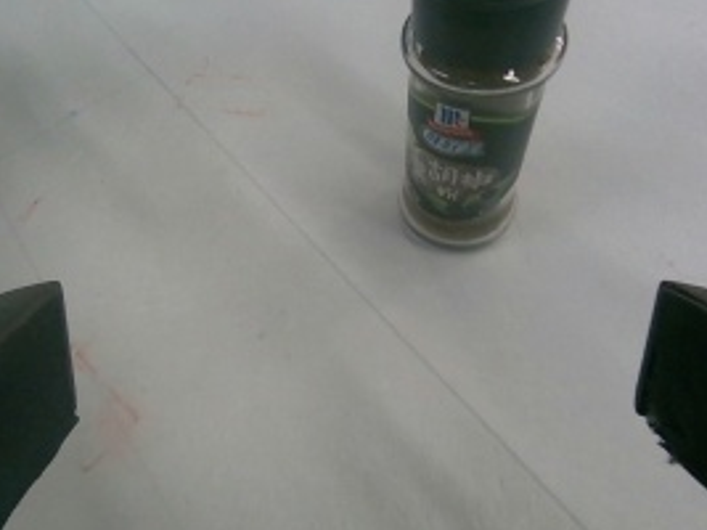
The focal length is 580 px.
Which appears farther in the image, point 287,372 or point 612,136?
point 612,136

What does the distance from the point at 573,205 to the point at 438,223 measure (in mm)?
56

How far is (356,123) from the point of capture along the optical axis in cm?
24.9

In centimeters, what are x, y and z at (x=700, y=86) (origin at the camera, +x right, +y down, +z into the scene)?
(14.1, -7.3, 24.8)

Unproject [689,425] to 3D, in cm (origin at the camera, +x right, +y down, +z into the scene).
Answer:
(4.8, 2.3, 8.6)

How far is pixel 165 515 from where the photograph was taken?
169 millimetres

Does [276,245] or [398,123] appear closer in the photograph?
[276,245]

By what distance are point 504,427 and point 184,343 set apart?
4.30 inches

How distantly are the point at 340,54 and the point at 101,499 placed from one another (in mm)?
212

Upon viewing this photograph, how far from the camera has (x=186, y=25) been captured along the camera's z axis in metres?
0.292

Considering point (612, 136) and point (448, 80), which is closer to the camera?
point (448, 80)

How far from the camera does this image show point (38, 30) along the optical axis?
0.299 m

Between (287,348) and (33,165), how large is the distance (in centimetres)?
15.1

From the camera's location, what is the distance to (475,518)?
0.166m

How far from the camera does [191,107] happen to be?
260 mm

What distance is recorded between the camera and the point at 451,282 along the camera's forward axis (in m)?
0.206

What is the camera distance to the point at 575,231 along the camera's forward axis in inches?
8.44
